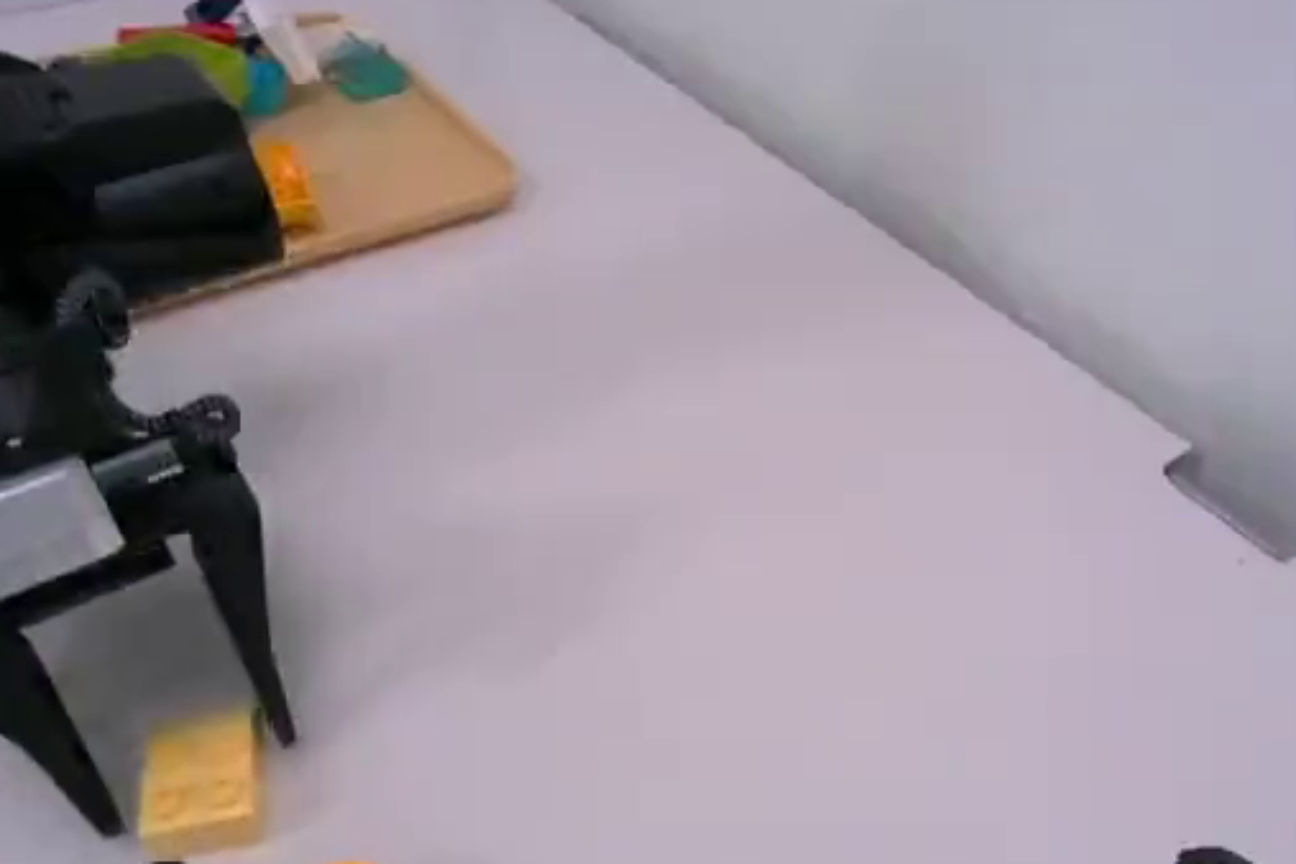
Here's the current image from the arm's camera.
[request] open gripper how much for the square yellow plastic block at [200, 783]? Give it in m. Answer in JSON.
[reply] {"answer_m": 0.034}
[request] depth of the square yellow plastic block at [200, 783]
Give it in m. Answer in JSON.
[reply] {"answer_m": 0.300}
